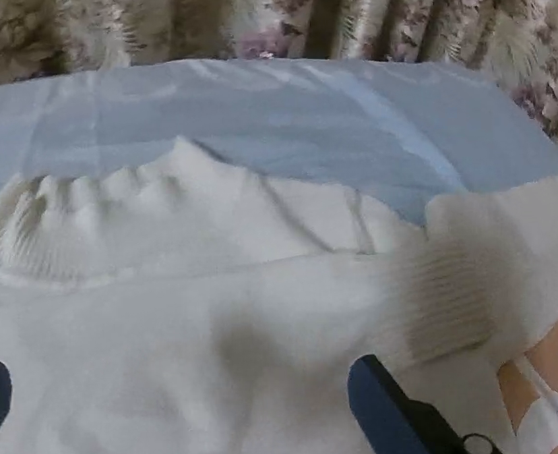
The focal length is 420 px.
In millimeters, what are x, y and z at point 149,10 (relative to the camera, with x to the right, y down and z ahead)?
(-142, -262, 432)

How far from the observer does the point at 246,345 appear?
205mm

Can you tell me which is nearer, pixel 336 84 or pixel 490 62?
pixel 336 84

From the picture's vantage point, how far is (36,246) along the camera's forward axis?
210mm

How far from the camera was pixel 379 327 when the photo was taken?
20.9 cm

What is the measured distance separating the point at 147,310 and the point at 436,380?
16.0 centimetres

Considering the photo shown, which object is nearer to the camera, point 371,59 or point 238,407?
point 238,407

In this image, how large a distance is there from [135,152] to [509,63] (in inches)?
28.02

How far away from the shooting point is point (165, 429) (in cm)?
16.3

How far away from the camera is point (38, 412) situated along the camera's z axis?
15.0cm

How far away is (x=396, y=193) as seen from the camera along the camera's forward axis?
0.998 ft

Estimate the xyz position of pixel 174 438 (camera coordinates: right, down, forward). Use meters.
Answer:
(-0.042, 0.093, 0.162)

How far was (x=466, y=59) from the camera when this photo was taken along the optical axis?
2.058 ft

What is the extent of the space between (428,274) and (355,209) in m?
0.064

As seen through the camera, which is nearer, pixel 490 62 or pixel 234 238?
pixel 234 238

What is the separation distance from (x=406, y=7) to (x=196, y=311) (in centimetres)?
56.8

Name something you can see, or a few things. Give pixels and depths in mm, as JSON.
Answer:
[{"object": "white knit sweater", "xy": [150, 368], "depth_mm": 184}, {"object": "ribbed cuff", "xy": [447, 307], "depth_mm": 221}]

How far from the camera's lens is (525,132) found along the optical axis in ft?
1.401
